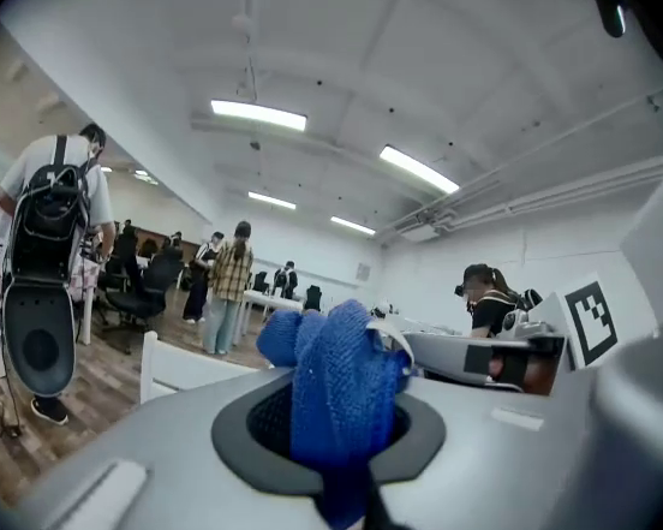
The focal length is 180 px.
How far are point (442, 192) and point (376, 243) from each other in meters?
2.784

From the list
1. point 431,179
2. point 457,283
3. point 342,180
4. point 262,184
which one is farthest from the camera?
point 262,184

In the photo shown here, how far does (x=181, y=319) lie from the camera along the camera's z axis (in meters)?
2.353

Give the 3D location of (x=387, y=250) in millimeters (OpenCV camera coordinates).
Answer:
(1879, -494, 5979)

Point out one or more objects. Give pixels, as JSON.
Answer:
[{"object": "cloth", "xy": [340, 380]}]

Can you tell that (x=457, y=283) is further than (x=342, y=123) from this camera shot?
Yes

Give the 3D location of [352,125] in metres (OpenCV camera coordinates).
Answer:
(0.349, -2.214, 2.494)

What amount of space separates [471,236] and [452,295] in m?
1.234

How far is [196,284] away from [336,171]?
3370mm

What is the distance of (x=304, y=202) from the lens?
5024mm

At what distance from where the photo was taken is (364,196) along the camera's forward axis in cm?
422.8

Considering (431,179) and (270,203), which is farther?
(270,203)

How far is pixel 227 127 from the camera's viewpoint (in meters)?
2.615

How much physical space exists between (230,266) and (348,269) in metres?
4.102

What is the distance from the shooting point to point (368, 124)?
2415mm

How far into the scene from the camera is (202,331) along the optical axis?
2.235 metres

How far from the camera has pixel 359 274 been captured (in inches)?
221.38

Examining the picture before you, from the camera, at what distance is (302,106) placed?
226.9 cm
